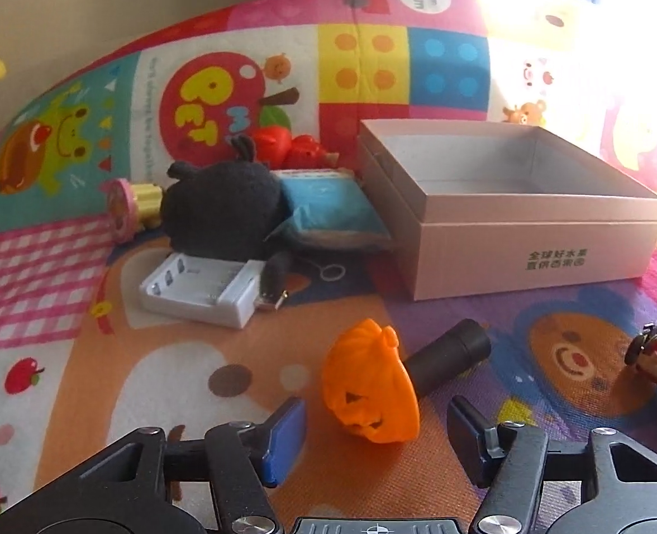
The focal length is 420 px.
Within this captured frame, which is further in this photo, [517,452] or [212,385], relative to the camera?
[212,385]

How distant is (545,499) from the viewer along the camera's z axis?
0.134 meters

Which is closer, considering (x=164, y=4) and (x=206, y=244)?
(x=206, y=244)

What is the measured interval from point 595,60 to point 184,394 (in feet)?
2.039

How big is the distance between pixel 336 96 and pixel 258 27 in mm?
124

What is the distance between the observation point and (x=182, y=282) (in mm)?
266

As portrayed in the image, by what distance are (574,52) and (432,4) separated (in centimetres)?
20.7

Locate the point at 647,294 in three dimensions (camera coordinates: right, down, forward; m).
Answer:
(0.239, 0.016, 0.247)

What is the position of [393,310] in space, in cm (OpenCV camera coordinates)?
(3.8, 2.6, 24.6)

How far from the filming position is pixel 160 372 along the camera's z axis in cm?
21.1

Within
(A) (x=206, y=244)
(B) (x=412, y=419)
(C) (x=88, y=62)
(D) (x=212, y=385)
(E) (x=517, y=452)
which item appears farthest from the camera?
(C) (x=88, y=62)

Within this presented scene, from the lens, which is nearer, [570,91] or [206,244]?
[206,244]

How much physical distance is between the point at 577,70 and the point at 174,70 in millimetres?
502

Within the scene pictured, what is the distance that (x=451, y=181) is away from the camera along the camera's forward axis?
410mm

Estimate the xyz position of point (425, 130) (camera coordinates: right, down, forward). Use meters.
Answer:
(0.092, -0.135, 0.386)

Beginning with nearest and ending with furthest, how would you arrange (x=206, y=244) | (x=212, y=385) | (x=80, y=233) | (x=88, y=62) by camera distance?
(x=212, y=385), (x=206, y=244), (x=80, y=233), (x=88, y=62)

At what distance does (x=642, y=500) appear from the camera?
49 mm

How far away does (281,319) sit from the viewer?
245 millimetres

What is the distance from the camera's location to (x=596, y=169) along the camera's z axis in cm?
30.6

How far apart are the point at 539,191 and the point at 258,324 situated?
1.088 ft

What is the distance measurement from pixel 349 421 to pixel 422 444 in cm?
3.8

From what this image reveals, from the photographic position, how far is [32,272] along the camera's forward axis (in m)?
0.315

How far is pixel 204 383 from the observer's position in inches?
8.03
